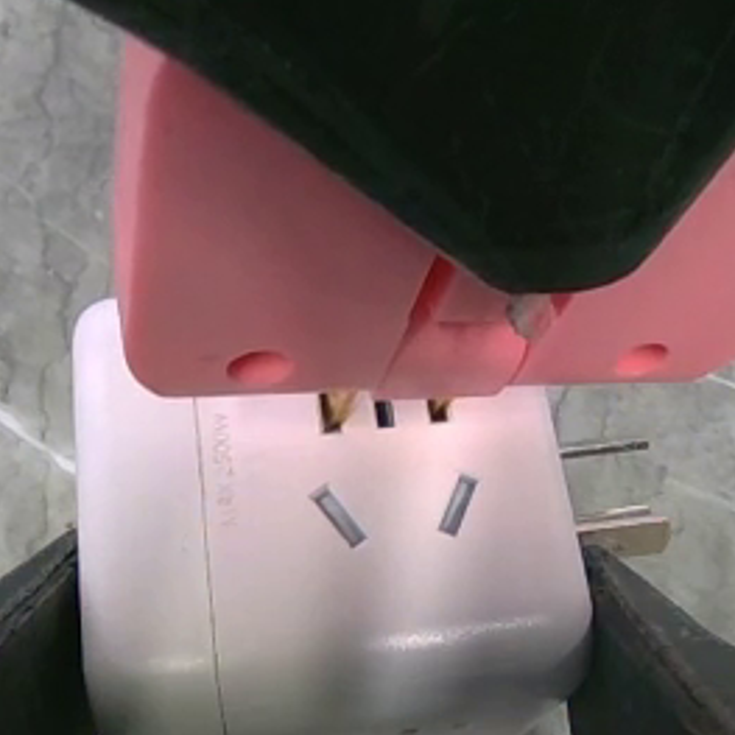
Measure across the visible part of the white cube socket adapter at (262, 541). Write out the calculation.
Real span ≈ 5.5 cm
Endpoints: (82, 546), (573, 534)
Span in the image = √((573 - 82)² + (546 - 534)²) = 491 px
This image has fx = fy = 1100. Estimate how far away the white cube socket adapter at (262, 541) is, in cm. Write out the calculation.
Depth = focal length · real span / span in the image = 1100 · 5.5 / 491 = 12.3 cm
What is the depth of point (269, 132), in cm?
7.4
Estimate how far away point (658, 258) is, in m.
0.092
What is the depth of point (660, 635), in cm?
10.7
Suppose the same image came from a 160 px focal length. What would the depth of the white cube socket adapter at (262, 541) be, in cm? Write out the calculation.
Depth = focal length · real span / span in the image = 160 · 5.5 / 491 = 1.8 cm
